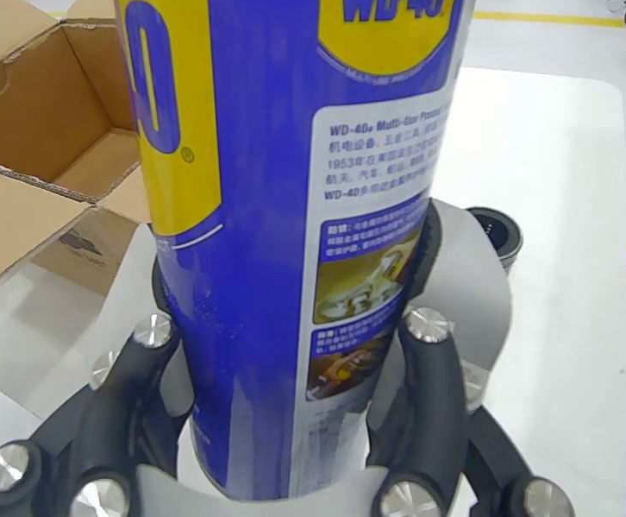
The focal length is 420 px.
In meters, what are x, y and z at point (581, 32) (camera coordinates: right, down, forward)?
(1.253, -1.046, 1.894)

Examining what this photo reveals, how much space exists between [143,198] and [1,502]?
7.60 inches

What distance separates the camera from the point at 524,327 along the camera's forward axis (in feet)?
1.094

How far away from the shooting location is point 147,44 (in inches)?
2.34

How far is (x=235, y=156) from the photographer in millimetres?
64

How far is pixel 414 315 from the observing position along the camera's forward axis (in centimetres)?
8.7

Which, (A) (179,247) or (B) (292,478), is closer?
(A) (179,247)

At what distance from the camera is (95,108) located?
52.5cm

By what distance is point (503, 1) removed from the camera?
2.199 m

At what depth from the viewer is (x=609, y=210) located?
0.393 metres

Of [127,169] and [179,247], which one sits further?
[127,169]

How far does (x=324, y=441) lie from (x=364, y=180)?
0.071m

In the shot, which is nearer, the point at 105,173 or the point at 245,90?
the point at 245,90

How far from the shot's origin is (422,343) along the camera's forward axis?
83 millimetres

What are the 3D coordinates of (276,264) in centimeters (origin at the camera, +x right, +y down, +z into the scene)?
(-0.7, 0.1, 7.4)

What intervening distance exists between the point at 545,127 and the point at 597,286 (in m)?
0.209
